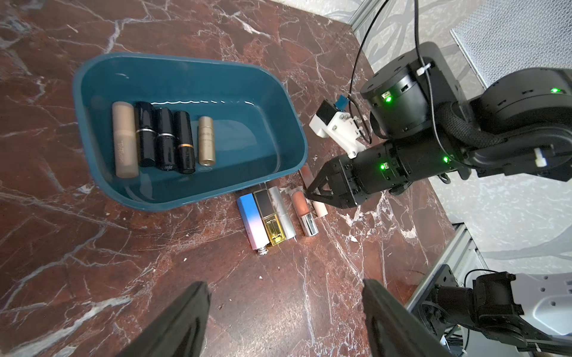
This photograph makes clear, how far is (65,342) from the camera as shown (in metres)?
0.172

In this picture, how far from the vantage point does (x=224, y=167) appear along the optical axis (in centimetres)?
29.2

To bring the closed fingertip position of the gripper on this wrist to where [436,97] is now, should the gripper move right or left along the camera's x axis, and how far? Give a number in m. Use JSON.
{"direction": "right", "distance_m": 0.137}

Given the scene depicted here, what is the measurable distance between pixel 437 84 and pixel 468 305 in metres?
0.408

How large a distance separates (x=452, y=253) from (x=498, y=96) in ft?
1.675

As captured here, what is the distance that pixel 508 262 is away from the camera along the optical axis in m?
0.571

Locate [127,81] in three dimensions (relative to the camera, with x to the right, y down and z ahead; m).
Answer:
(-0.182, -0.105, 0.233)

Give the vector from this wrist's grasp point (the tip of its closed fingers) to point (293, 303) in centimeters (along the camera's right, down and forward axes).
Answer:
(1.2, 11.6, 18.6)

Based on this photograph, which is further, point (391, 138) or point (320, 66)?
point (320, 66)

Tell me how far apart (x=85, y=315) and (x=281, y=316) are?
205mm

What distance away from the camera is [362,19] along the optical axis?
2.305 feet

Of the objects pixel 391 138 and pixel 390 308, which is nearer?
pixel 390 308

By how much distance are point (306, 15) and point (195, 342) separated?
697 mm

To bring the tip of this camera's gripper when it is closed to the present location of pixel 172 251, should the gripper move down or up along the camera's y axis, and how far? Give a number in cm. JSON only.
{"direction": "down", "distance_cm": 2.9}

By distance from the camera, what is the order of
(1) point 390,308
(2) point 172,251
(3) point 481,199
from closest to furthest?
1. (1) point 390,308
2. (2) point 172,251
3. (3) point 481,199

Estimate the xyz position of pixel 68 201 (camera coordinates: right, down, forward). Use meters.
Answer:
(-0.218, 0.023, 0.201)

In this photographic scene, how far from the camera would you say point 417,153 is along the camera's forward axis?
8.54 inches

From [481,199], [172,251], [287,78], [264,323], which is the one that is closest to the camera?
[172,251]

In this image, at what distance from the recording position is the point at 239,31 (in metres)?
0.408

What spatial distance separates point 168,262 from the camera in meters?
0.226

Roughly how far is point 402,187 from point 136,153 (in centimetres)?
32.1

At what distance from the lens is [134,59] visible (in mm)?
217

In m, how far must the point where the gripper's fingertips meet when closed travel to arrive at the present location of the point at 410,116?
0.188

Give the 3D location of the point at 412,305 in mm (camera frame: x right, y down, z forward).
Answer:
(253, 236, 394)

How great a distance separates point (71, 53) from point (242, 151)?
23.3 centimetres

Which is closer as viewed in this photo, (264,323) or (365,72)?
(264,323)

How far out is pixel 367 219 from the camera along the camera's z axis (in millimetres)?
415
